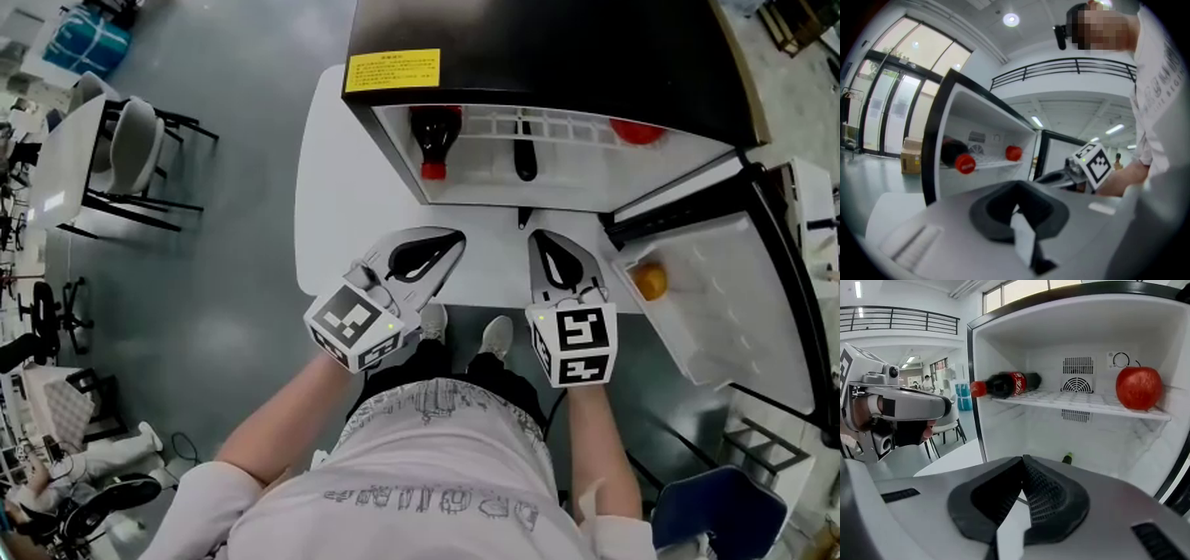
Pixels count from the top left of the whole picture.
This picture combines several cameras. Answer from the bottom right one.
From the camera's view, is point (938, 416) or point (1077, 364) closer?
point (938, 416)

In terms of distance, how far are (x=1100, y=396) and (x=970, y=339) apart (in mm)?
336

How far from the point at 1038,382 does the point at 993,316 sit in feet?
0.763

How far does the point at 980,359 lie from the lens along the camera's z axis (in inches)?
8.97

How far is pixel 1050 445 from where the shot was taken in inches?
16.81

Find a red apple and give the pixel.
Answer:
(1140, 388)

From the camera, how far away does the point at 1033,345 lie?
0.951 ft

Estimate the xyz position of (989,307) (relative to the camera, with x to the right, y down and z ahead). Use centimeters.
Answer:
(-102.9, -397.9, 297.9)

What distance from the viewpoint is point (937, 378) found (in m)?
4.510

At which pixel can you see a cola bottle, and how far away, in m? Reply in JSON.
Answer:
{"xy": [1004, 385], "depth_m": 0.235}

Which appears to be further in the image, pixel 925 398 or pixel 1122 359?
pixel 1122 359

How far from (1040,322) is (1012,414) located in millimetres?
260

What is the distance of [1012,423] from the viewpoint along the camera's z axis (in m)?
0.374

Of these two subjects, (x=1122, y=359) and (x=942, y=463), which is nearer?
(x=1122, y=359)

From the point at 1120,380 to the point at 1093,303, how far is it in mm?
128

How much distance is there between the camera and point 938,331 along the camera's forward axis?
10.091ft

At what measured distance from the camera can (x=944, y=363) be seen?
4.423 metres

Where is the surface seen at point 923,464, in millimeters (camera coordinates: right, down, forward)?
(-1512, 777, 1665)

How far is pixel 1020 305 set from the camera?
12.5 cm
